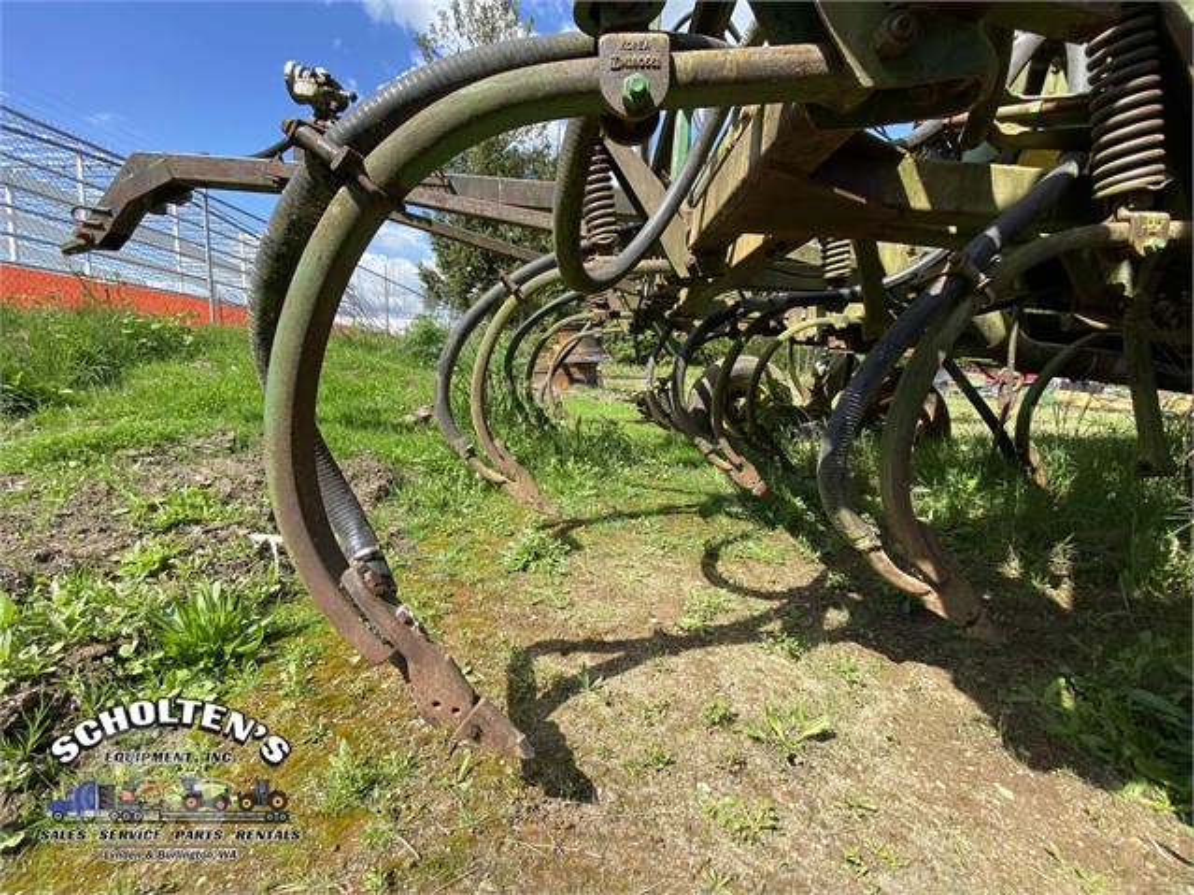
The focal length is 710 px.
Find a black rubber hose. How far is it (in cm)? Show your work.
Location: (316, 202)
Opposite edges: (342, 550), (436, 60)
Size in pixels = √((436 − 342)² + (550 − 60)²) = 499 px
True size ≈ 46.8 cm
Depth = focal length × true size / size in pixels = 710 × 46.8 / 499 = 66.6 cm
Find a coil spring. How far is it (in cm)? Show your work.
Location: (600, 200)
Opposite edges: (598, 144), (600, 249)
Size in pixels = √((600 − 598)² + (249 − 144)²) = 105 px
True size ≈ 20.1 cm
Depth = focal length × true size / size in pixels = 710 × 20.1 / 105 = 135.9 cm
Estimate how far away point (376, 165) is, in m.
0.643
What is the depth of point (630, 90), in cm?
58.9
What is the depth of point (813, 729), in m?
0.944
